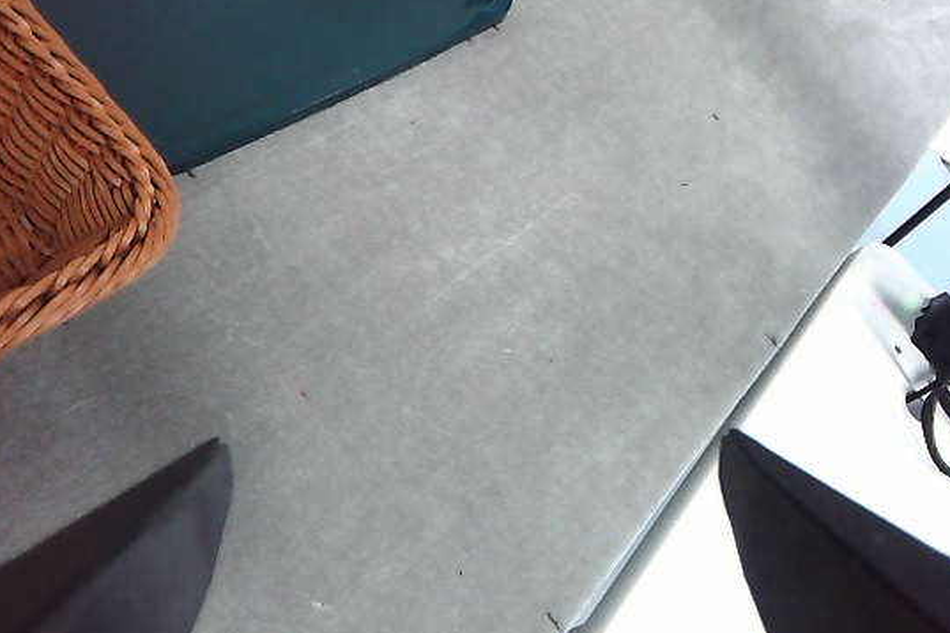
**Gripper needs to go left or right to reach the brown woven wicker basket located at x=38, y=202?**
Left

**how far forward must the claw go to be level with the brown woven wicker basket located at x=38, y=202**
0.187 metres

